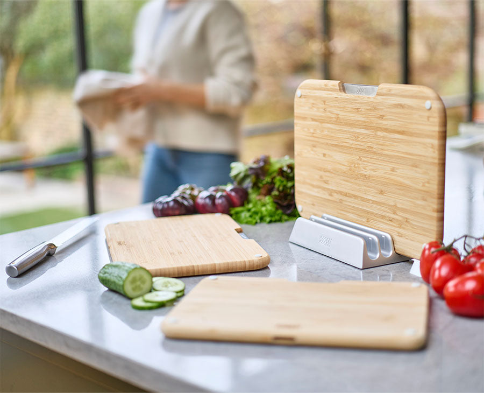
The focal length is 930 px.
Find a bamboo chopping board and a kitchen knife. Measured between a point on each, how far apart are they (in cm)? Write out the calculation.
Bamboo chopping board: pixel (304, 313), depth ≈ 132.0 cm
Kitchen knife: pixel (45, 248), depth ≈ 163.2 cm
Difference in the image plane ≈ 43.7 cm
Depth difference = 163.2 − 132.0 = 31.2 cm
Distance = √(difference in the image plane² + depth difference²) = √(43.7² + 31.2²) = 53.7 cm
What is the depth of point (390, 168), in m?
1.512
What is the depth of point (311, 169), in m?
1.696
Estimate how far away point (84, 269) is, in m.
1.583
